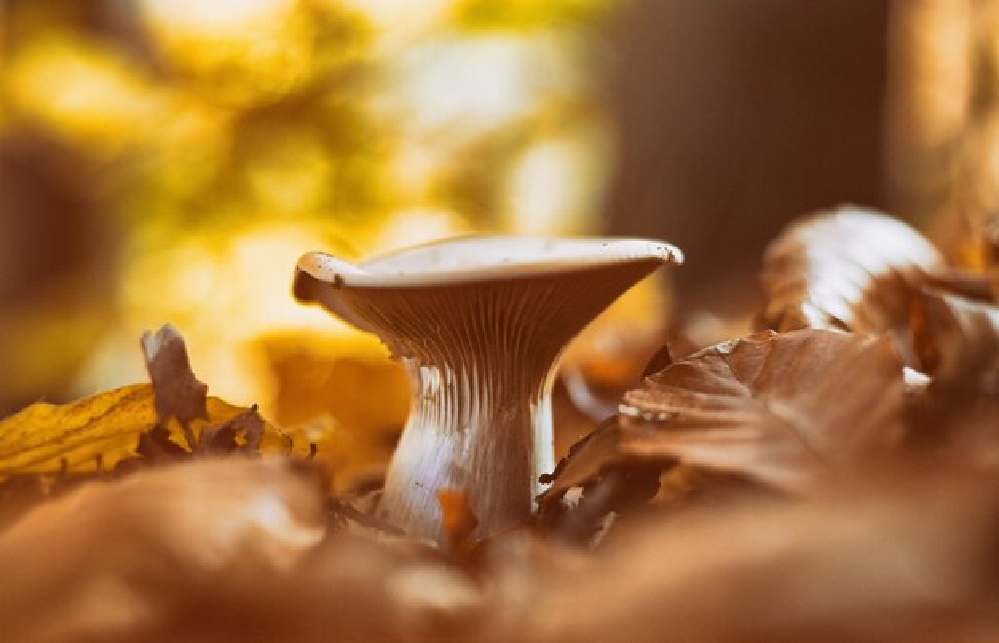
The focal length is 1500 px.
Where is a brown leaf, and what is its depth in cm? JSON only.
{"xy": [757, 412], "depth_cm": 20.8}
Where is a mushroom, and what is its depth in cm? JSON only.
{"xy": [476, 355], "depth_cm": 24.9}
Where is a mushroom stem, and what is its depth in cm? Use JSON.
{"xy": [473, 441], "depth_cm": 24.8}
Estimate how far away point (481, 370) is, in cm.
25.0
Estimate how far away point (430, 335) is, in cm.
24.6
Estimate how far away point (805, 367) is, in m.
0.214
